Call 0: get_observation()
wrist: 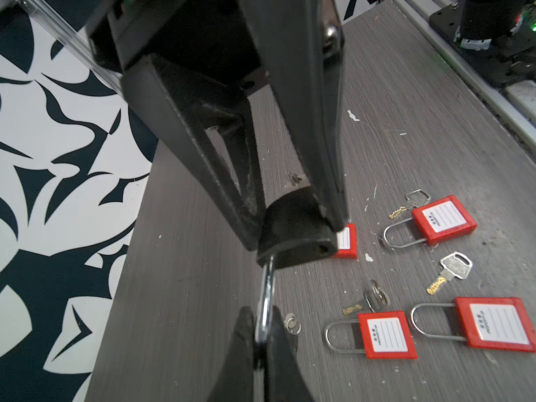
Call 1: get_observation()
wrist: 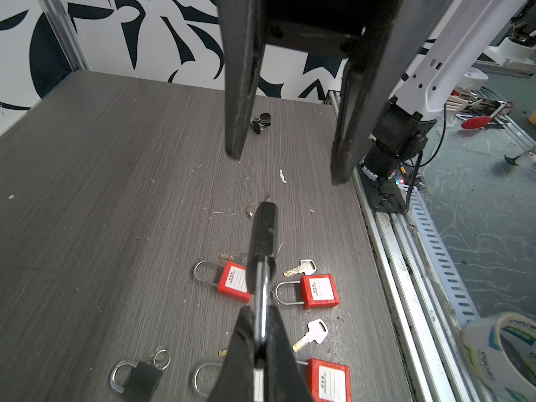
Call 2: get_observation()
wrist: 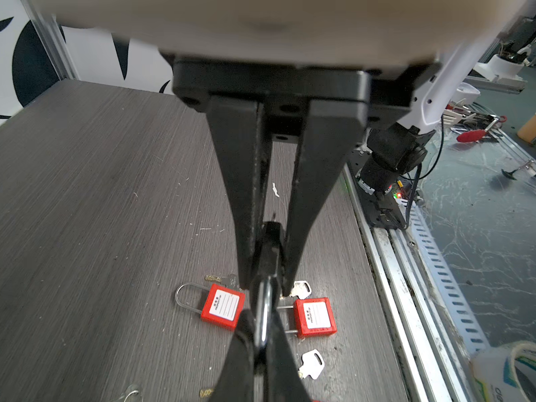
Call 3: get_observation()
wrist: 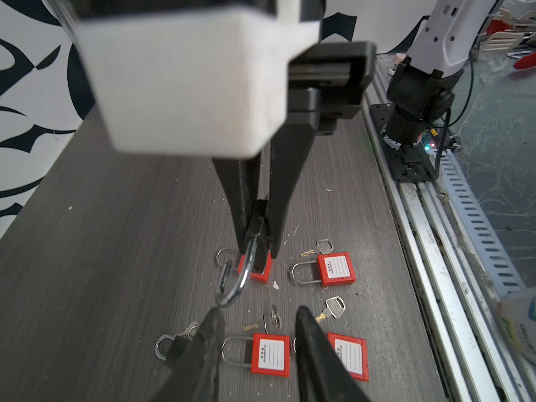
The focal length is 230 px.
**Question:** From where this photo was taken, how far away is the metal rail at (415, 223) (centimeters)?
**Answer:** 37.6 cm

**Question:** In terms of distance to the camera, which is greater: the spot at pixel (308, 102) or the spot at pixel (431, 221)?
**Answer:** The spot at pixel (431, 221)

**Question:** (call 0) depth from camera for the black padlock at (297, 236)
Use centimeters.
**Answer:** 8.0 cm

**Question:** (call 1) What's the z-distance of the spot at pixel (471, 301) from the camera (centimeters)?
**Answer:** 36.5 cm

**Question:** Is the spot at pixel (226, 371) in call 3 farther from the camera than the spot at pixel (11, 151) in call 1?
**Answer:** No

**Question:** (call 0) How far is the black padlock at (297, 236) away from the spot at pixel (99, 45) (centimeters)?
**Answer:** 10.4 cm

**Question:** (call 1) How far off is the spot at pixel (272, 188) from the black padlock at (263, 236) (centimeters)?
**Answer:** 34.6 cm

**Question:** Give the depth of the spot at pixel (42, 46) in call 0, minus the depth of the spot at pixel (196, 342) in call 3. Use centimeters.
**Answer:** 42.7 cm

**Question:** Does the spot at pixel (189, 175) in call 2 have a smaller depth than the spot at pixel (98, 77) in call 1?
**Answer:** Yes

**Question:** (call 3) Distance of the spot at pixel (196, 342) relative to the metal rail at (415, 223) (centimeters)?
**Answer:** 40.0 cm

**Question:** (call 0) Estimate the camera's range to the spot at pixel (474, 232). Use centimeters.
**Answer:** 26.0 cm

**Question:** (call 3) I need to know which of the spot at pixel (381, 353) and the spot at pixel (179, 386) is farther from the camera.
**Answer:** The spot at pixel (381, 353)

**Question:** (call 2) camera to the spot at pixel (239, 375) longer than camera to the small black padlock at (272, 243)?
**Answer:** No

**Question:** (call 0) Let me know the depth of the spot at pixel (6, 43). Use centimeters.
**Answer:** 43.7 cm

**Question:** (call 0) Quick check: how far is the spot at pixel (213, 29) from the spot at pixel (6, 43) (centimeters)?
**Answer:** 69.7 cm

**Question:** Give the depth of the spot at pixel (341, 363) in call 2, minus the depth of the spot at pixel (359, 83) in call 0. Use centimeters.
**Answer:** -14.6 cm

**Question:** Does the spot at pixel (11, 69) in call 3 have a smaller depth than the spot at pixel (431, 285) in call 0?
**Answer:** No

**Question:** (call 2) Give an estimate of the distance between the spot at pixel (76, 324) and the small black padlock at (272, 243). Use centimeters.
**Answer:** 29.8 cm

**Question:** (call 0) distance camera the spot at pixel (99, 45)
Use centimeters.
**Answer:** 8.3 cm

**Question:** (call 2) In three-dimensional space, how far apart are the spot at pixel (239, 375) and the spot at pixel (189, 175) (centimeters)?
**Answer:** 40.0 cm

